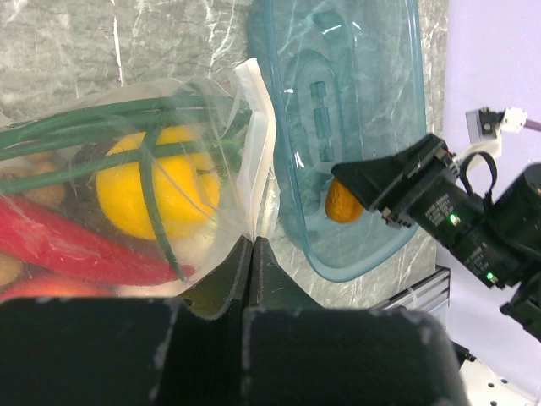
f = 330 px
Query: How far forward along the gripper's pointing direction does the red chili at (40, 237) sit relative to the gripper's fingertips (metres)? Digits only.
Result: 0.054
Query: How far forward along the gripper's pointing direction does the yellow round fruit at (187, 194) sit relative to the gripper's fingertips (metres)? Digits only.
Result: 0.096
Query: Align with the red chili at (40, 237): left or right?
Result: left
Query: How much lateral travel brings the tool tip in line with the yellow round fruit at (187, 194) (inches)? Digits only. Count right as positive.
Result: -2.4
